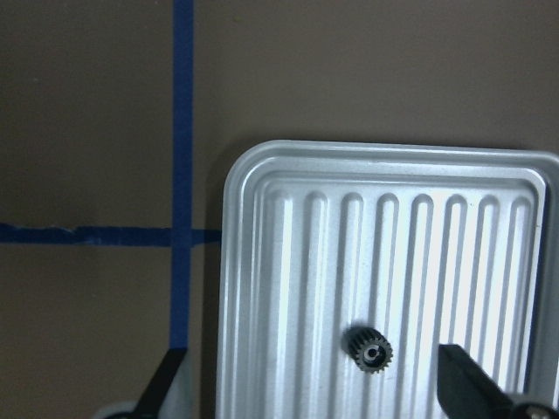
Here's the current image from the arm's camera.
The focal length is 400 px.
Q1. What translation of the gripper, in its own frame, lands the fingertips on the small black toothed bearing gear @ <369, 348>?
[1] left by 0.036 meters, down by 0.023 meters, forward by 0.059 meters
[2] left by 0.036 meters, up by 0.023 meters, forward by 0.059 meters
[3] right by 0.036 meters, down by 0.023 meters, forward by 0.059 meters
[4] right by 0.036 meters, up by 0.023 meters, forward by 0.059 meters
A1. [3]

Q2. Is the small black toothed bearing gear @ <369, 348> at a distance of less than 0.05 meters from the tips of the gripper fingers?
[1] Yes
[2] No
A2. [2]

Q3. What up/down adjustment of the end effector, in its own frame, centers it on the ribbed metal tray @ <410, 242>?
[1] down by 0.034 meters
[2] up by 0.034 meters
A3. [2]

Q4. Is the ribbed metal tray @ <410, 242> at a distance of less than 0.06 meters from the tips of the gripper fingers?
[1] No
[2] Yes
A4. [1]

